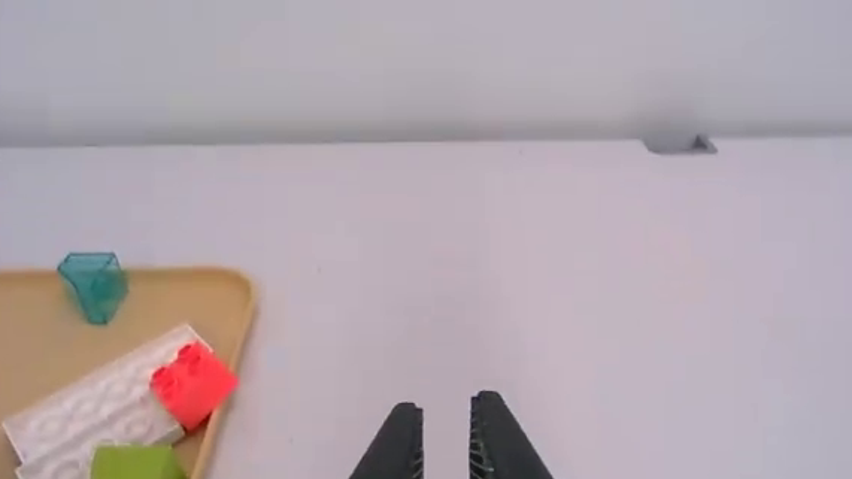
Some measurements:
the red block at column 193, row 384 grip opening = 35 mm.
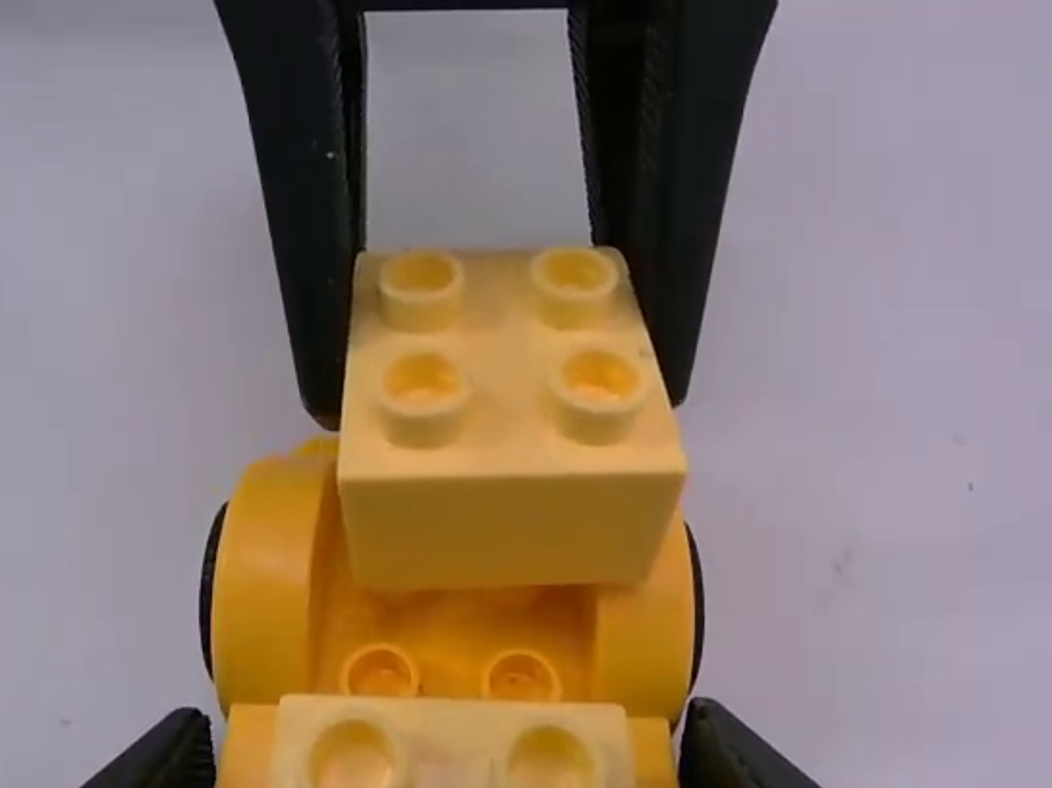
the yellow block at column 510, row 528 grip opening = 31 mm.
